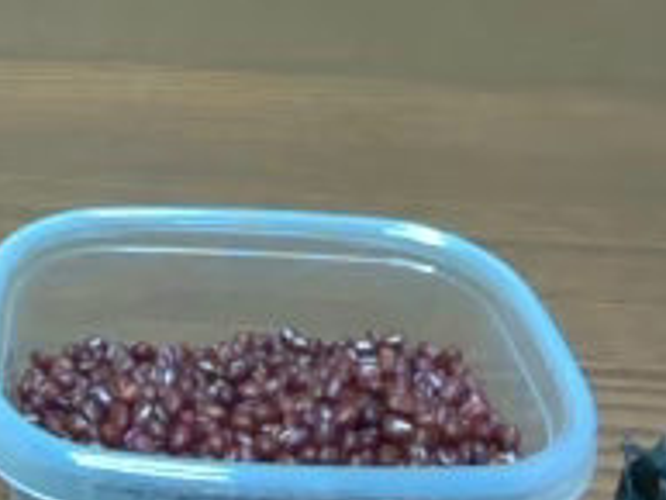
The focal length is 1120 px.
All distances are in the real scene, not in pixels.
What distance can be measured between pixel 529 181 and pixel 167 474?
0.344 m

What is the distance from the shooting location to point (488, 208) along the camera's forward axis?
1.761 feet

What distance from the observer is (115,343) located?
0.353m

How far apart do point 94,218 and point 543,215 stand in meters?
0.257

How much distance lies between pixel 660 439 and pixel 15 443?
9.11 inches

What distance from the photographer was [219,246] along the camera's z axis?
351mm

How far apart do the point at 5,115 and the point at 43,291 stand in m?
0.239

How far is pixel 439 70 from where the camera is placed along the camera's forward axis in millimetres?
661

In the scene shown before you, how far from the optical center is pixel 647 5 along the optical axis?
0.661 m

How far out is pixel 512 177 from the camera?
0.564m

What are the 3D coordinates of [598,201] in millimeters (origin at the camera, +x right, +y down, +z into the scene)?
(117, -24, 555)

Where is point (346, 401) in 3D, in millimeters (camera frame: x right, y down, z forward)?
(2, 41, 324)

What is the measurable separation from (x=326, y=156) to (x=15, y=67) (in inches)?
7.13

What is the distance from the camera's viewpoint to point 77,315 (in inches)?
13.66

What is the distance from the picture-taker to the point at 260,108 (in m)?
0.594

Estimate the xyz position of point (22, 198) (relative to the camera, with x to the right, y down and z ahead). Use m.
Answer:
(-0.135, -0.021, 0.480)

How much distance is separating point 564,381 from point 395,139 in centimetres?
29.0

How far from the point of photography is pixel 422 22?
2.111ft
